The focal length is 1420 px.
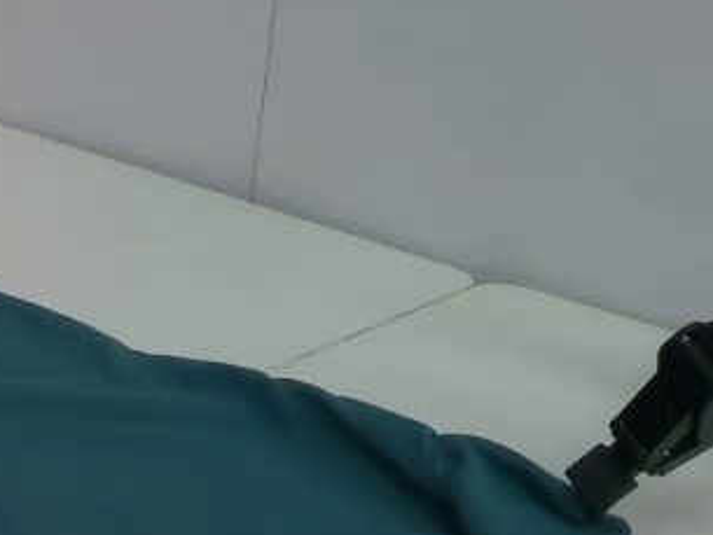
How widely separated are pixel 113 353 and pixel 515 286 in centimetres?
32.7

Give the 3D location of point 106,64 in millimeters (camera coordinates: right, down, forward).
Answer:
(-186, -152, 1060)

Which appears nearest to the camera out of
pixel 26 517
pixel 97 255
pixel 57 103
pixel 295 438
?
pixel 26 517

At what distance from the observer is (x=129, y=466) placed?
567mm

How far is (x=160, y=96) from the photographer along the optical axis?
1.04 metres

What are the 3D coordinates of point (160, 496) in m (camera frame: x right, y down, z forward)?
(-0.075, 0.088, 0.545)

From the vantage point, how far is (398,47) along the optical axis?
3.082ft

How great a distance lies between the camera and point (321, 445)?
1.999 ft

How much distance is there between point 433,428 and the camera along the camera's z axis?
0.63 m

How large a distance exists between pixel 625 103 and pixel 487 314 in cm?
15.5

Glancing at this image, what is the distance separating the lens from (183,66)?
102.8 centimetres

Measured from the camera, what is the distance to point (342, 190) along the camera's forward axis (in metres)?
0.98

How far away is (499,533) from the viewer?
0.55m

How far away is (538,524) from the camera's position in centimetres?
55.9

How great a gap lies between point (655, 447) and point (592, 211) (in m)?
0.36

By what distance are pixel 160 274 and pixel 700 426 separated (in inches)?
14.85

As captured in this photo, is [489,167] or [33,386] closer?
[33,386]

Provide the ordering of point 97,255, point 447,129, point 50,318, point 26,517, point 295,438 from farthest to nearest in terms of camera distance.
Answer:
point 447,129 → point 97,255 → point 50,318 → point 295,438 → point 26,517

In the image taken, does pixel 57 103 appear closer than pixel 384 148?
No

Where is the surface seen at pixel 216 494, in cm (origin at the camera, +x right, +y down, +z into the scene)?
(-5.5, 8.8, 55.4)

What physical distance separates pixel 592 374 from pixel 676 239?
139mm

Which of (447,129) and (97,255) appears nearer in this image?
(97,255)
